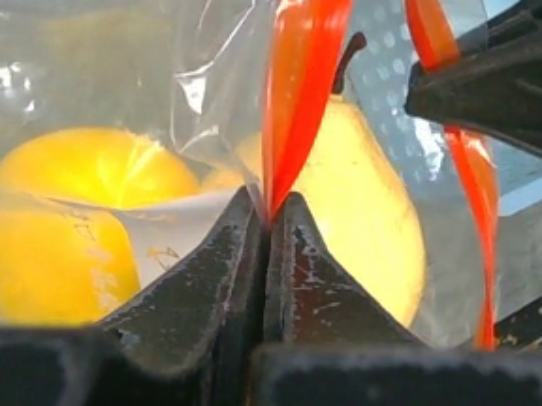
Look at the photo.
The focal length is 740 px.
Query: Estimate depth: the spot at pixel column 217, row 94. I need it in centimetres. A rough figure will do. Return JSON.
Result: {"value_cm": 39}
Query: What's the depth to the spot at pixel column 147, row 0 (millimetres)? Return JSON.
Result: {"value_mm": 377}
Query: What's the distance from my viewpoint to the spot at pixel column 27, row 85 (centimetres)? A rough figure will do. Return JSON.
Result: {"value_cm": 35}
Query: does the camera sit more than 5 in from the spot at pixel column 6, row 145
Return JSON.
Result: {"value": true}
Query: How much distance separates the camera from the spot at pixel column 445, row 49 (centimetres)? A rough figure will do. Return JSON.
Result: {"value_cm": 23}
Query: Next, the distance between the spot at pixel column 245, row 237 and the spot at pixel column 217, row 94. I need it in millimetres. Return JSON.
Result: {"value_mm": 281}
